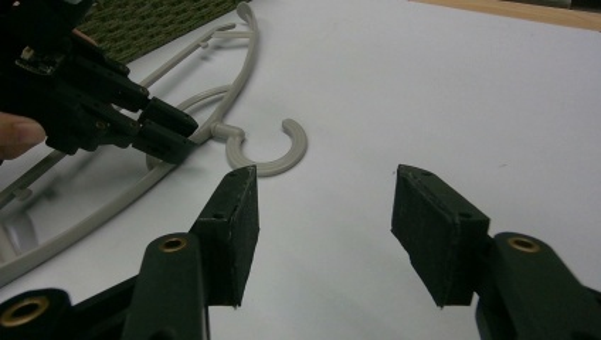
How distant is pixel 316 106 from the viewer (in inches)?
10.89

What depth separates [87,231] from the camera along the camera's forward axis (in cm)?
21.2

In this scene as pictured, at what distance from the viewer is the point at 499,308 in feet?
0.205

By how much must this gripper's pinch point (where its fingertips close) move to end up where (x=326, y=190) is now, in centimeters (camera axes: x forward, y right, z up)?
(10.0, 1.0, -0.8)

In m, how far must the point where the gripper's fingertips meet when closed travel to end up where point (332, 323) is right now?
0.084

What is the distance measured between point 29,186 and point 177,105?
0.136 metres

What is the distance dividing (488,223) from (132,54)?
0.427m

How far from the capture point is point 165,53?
15.23 inches

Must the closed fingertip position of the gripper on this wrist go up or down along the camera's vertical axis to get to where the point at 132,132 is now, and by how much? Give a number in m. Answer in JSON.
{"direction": "up", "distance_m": 0.032}

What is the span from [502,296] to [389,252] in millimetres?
122

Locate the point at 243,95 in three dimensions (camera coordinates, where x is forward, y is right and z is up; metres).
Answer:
(0.303, -0.056, 0.073)

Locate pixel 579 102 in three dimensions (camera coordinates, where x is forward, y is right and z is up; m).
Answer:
(0.239, 0.218, 0.052)

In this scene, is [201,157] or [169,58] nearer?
[201,157]

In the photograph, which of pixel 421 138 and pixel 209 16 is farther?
pixel 209 16

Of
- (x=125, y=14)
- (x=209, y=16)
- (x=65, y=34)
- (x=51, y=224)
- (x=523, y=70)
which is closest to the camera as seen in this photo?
(x=65, y=34)

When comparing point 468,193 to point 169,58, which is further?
point 169,58

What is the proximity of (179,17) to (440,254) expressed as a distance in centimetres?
43.8

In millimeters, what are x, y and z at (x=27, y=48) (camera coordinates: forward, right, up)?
(175, -155, 69)

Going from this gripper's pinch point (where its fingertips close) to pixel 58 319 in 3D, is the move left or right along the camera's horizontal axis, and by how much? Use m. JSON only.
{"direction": "left", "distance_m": 0.050}

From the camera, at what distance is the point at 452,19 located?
0.354 m

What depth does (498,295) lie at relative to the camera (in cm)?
6.3

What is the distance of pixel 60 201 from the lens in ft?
0.775

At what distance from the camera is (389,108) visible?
0.262 metres

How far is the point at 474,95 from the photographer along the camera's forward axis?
0.261 m

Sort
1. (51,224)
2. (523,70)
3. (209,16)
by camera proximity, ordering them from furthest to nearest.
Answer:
(209,16) → (523,70) → (51,224)

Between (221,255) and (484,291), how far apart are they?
2.37 inches

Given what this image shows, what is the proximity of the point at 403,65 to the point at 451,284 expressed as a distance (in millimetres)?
271
